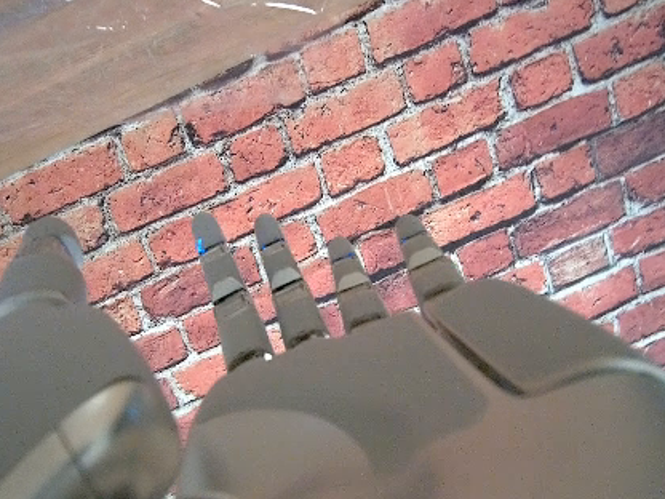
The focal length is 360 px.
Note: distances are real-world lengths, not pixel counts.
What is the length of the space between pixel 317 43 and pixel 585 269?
54.1 centimetres

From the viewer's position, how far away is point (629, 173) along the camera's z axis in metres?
0.648

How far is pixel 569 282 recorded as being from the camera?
0.660 m

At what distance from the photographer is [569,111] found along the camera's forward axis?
23.94 inches

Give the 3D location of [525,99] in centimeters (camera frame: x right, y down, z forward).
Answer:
(27.5, -20.2, 59.0)

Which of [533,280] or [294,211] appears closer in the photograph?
[294,211]

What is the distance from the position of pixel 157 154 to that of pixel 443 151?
42.5cm

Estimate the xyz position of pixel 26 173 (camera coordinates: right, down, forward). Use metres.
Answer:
(-0.441, -0.102, 0.446)

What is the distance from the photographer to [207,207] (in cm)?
50.7

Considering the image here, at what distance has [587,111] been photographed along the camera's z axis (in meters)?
0.614

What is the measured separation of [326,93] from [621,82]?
0.439m

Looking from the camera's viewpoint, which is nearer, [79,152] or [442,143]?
[79,152]

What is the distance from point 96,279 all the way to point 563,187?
73.1 centimetres

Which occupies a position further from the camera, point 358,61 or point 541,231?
point 541,231

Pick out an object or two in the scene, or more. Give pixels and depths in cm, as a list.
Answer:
- brick wall (518, 106): 59.0 cm

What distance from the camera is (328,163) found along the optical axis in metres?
0.539

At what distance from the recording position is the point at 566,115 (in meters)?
0.608

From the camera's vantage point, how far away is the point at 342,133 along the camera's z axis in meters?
0.537
